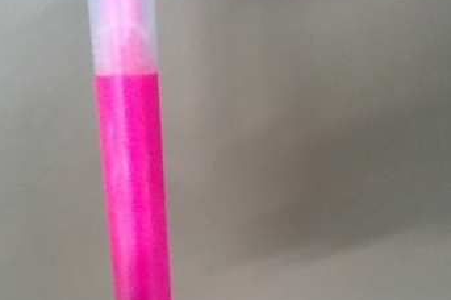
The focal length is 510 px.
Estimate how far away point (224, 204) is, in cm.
23.0
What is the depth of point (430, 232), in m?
0.23
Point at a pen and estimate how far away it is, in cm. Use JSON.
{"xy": [133, 228], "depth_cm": 12.6}
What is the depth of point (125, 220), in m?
0.13
